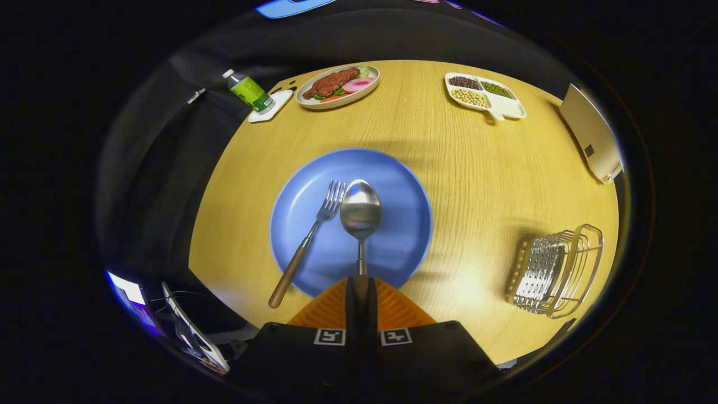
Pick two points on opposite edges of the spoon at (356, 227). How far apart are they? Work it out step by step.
Physical size ≈ 3.2 cm
Endpoints: (344, 227), (377, 227)
Apparent size = 377 - 344 = 33 px
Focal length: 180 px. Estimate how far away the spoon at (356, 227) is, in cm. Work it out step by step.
Distance from the camera = focal length · physical size / apparent size = 180 · 3.2 / 33 = 17.5 cm
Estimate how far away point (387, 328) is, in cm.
7.2
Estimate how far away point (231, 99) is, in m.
0.530
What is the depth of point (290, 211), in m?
0.240
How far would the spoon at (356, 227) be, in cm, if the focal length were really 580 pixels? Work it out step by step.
Distance from the camera = focal length · physical size / apparent size = 580 · 3.2 / 33 = 56.2 cm
